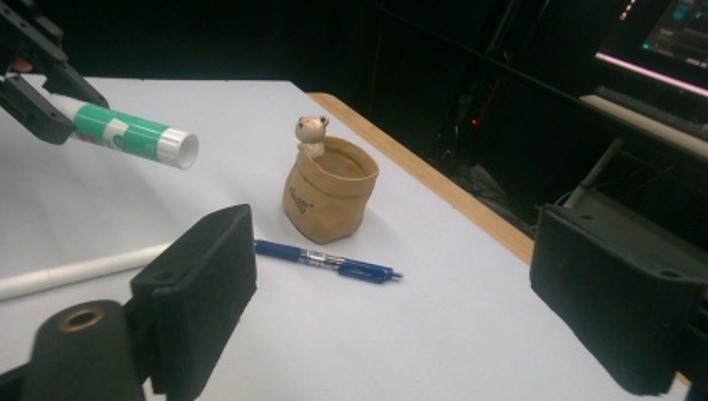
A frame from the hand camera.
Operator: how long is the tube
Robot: 83 millimeters
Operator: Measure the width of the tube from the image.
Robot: 24 millimeters
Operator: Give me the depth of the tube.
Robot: 226 millimeters
